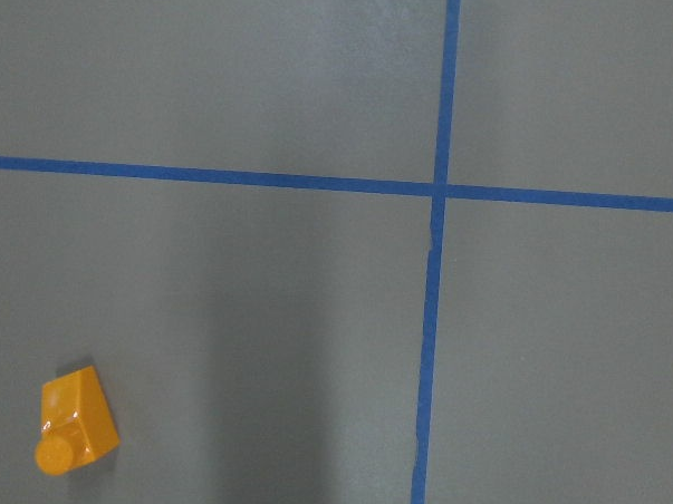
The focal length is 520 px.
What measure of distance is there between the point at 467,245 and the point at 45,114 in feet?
1.128

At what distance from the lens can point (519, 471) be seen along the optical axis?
0.377 metres

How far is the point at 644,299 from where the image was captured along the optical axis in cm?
37.4

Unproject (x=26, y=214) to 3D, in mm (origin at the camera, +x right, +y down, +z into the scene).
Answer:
(-244, -29, 403)

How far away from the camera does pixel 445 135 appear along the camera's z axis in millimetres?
385

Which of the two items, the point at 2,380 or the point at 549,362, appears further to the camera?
the point at 2,380

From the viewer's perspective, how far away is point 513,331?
1.244 ft

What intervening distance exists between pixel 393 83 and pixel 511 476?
0.994ft

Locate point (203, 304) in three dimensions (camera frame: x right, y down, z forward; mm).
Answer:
(-101, 40, 393)

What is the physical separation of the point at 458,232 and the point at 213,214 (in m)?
0.185

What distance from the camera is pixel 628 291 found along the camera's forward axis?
1.231 ft

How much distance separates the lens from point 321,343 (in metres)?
0.387

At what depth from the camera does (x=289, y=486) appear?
0.385 m

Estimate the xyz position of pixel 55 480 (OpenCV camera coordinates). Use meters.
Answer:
(-0.217, 0.176, 0.398)

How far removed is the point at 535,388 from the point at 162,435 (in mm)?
280

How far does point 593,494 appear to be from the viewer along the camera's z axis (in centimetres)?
37.3

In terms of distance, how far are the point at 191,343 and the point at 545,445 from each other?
271 millimetres

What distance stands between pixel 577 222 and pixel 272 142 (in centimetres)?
23.4

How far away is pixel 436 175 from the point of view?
0.385 meters
